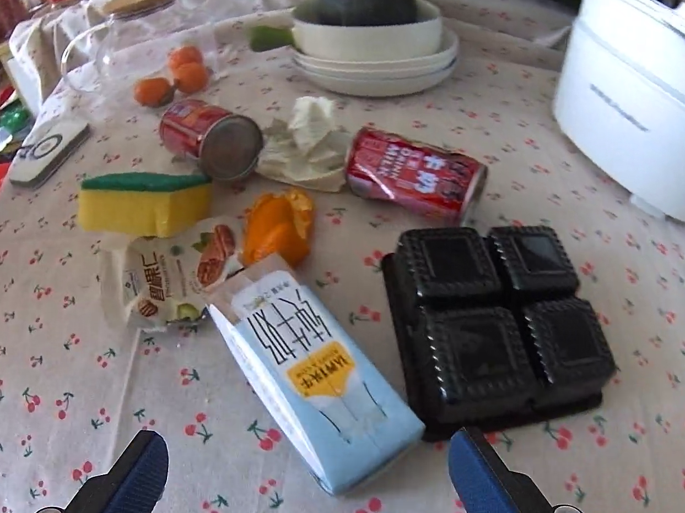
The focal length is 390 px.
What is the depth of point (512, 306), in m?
0.183
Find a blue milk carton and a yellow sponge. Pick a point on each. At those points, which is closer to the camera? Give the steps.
Blue milk carton: at (316, 382), depth ≈ 16.1 cm
Yellow sponge: at (145, 203), depth ≈ 20.2 cm
Depths: 16.1 < 20.2
Closer: blue milk carton
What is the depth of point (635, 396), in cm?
16.9
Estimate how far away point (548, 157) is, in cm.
28.1
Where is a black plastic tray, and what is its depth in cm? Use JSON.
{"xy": [497, 327], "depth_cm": 16.7}
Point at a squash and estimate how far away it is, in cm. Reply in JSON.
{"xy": [366, 4], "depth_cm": 27.1}
